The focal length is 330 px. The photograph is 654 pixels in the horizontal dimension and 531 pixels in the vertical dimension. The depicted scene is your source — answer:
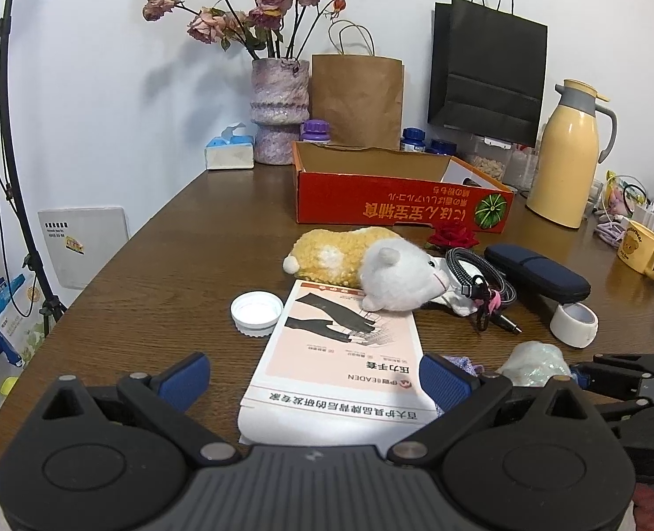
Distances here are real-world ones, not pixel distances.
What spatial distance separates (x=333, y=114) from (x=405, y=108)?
7.60 inches

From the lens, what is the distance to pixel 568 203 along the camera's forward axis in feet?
1.77

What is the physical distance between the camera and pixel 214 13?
45.4 cm

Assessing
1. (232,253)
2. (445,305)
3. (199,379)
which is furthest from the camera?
(232,253)

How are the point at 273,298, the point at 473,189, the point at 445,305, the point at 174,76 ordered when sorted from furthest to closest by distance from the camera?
the point at 174,76 > the point at 473,189 > the point at 445,305 > the point at 273,298

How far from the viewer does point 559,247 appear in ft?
1.54

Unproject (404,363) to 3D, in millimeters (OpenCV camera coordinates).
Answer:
(46, 57, 185)

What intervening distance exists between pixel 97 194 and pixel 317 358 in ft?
3.31

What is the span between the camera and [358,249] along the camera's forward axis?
0.27m

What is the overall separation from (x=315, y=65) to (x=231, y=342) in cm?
65.6

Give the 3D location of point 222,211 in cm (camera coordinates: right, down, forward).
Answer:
(-15.2, -8.0, 45.9)

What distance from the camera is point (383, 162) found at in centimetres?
62.5

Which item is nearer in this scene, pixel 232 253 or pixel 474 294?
pixel 474 294

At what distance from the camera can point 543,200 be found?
1.891 ft

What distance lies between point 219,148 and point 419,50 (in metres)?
0.53

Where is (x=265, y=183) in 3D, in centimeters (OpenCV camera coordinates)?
(-11.3, -15.1, 58.4)

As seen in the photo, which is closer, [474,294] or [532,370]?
[532,370]

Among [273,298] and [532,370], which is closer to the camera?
[532,370]

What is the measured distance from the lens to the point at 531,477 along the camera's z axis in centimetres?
4.3

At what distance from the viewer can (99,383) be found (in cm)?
18.5

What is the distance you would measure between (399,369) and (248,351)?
114mm

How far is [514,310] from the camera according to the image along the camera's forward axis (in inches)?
11.84

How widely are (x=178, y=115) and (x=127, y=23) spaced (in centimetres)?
33.8
